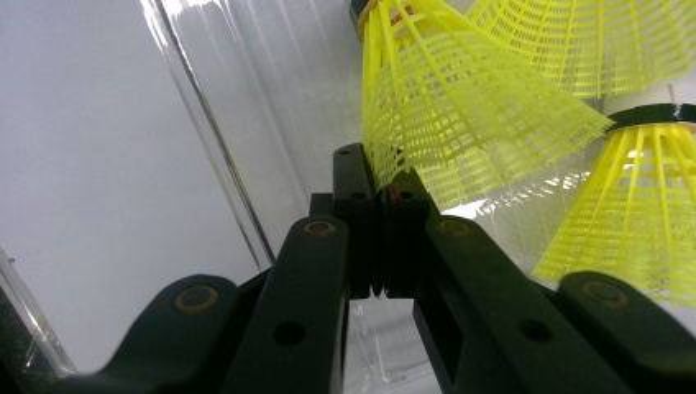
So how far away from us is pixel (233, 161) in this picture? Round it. Its depth is about 14cm.
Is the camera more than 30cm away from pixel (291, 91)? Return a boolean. False
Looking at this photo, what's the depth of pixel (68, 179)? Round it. It's 13cm away.
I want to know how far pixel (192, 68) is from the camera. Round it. Approximately 13cm.
